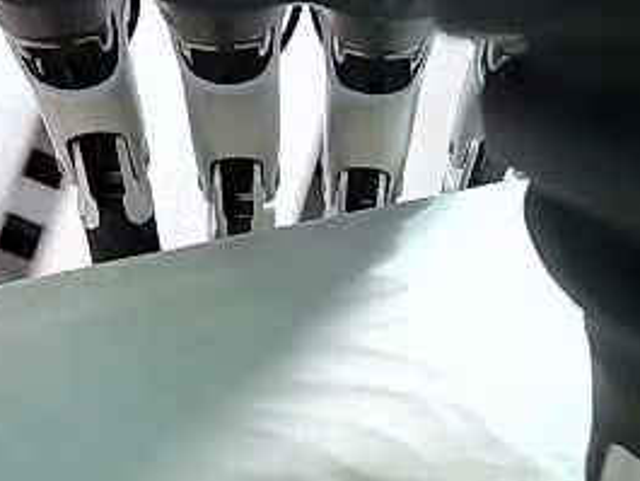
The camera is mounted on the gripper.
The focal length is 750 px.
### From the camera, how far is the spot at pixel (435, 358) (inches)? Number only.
3.7

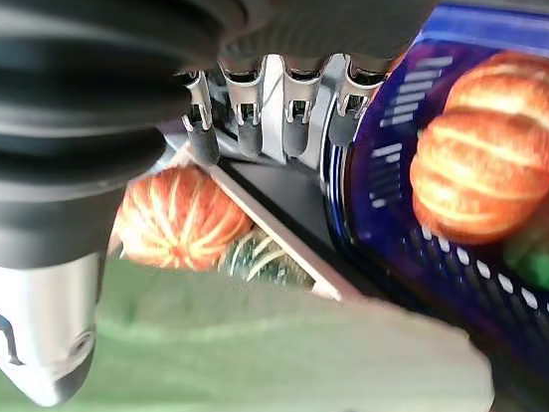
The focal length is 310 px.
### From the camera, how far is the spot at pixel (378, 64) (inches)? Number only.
4.2

